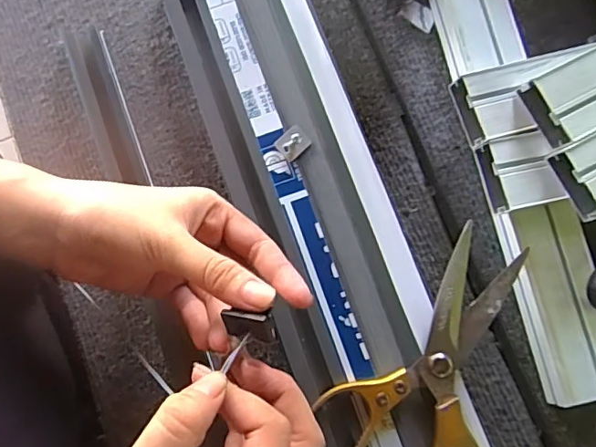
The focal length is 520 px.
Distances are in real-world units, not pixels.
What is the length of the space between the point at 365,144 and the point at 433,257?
87mm

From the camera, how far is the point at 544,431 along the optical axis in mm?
351

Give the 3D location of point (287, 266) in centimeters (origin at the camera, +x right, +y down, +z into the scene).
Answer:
(-0.7, 2.2, 26.6)

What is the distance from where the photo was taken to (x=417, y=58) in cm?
37.8

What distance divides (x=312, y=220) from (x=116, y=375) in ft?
0.52

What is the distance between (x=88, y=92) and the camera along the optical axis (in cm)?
34.3

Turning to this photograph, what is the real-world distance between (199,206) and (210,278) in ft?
0.17

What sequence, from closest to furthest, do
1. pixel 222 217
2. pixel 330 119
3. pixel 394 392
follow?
1. pixel 222 217
2. pixel 394 392
3. pixel 330 119

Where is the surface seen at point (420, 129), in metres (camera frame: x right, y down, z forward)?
(0.083, -0.066, 0.371)

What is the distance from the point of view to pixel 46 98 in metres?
0.34

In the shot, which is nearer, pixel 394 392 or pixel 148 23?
pixel 394 392

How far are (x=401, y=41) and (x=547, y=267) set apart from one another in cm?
18.0

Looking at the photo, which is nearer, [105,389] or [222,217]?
[222,217]

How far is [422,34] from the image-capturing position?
381 millimetres

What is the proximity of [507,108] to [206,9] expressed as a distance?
203mm

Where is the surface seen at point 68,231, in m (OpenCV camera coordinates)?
(-0.111, 0.004, 0.238)

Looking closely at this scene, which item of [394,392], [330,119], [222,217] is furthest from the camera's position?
[330,119]

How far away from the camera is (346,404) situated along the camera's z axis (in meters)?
0.32

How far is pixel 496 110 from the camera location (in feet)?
1.09

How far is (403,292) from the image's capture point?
323 mm

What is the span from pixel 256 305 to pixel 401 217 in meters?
0.16

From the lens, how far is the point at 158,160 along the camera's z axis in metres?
0.34

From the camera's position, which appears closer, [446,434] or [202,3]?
[446,434]
